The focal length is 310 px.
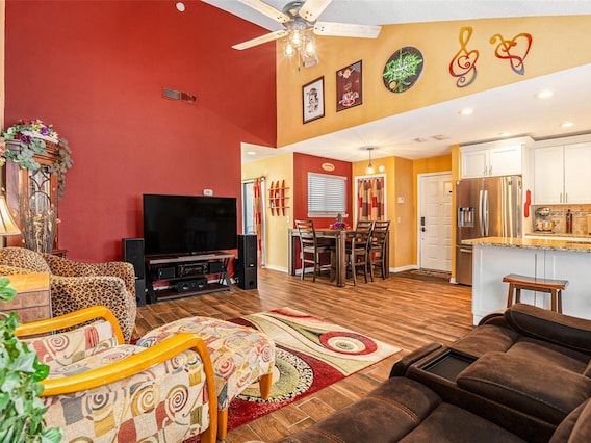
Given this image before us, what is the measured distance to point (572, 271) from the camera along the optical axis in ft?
9.21

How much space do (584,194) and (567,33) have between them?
2.91m

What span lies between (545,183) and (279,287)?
461 centimetres

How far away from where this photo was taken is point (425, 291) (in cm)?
483

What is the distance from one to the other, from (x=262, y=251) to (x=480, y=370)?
247 inches

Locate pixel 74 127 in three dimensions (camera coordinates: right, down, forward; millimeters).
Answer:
(-2878, -1225, 3999)

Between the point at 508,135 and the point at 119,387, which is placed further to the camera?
the point at 508,135

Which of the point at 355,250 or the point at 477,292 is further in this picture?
the point at 355,250

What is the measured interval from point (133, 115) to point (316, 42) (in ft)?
10.4

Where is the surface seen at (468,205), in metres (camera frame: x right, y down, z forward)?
(2.94, -0.27, 5.27)

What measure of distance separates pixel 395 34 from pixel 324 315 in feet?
12.2

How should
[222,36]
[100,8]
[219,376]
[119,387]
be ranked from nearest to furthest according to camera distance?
[119,387] → [219,376] → [100,8] → [222,36]

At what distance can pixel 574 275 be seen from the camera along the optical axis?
280 centimetres

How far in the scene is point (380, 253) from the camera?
252 inches

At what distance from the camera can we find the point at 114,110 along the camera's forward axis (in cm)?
429

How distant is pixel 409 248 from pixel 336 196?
2.00 metres

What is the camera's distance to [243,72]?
18.1 ft

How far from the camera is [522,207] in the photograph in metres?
4.82

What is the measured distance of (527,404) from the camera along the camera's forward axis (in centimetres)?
96

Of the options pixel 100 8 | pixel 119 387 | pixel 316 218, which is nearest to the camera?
pixel 119 387

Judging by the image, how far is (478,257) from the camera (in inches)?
133

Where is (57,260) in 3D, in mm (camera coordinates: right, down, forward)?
(-2299, 377, 2970)

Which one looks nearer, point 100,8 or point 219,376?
point 219,376
